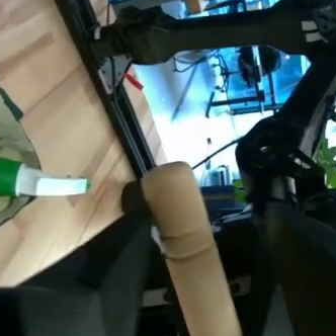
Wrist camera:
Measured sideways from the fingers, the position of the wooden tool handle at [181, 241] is 12 mm to the left.
